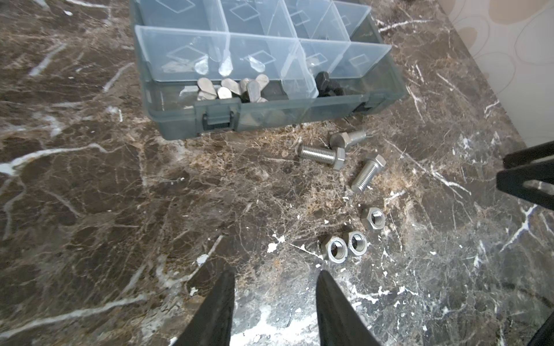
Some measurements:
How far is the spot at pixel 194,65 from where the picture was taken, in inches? 7.6 inches
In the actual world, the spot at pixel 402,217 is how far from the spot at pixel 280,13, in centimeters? 27.6 centimeters
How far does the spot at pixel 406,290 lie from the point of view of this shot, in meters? 0.222 meters
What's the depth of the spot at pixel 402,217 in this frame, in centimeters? 25.2 centimeters
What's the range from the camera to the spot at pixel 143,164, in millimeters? 175 millimeters
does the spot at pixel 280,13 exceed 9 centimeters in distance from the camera Yep
